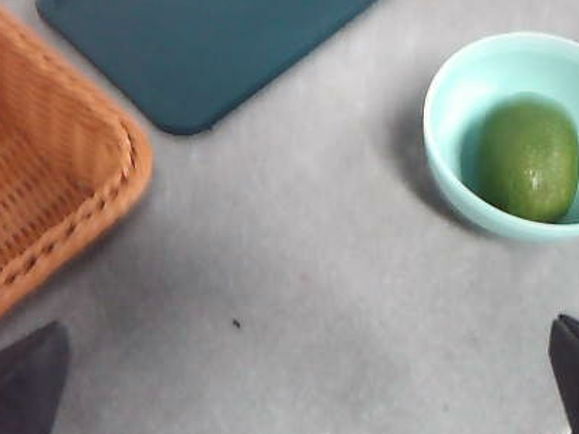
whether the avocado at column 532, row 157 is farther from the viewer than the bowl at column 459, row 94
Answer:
No.
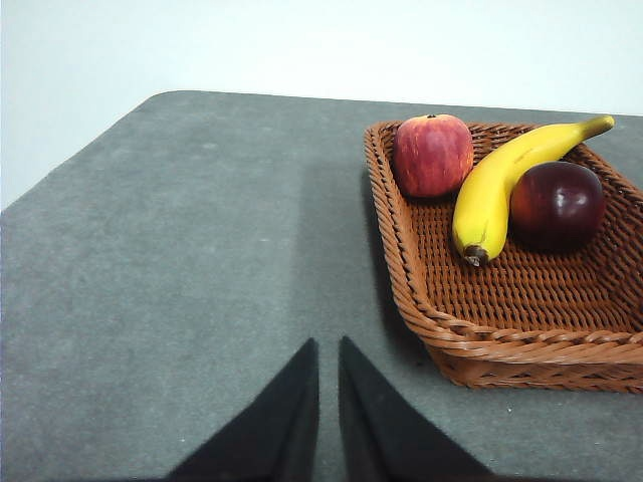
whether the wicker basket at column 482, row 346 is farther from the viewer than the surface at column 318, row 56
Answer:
No.
